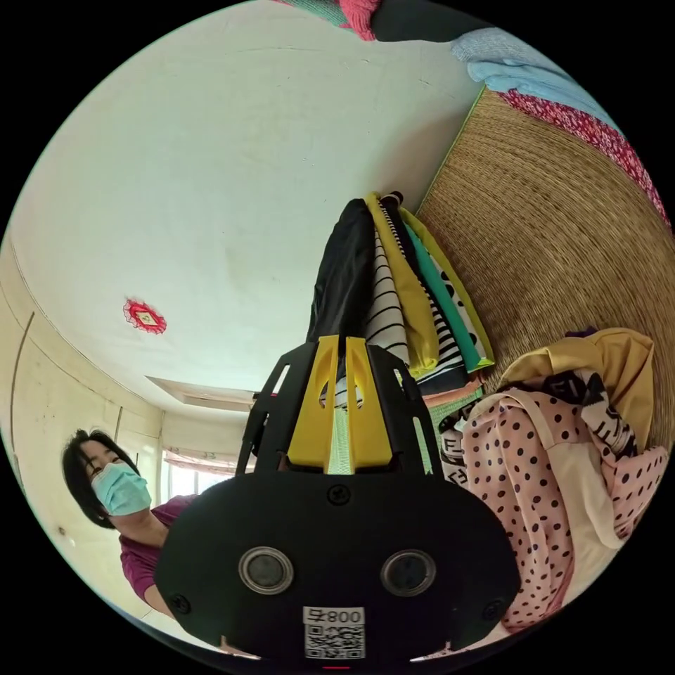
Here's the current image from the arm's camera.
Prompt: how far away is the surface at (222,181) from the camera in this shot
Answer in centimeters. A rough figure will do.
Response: Maybe 31 centimetres.

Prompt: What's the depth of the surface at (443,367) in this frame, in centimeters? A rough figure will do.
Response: The camera is 18 centimetres from the surface at (443,367).

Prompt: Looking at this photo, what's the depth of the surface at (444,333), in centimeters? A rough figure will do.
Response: Around 19 centimetres.

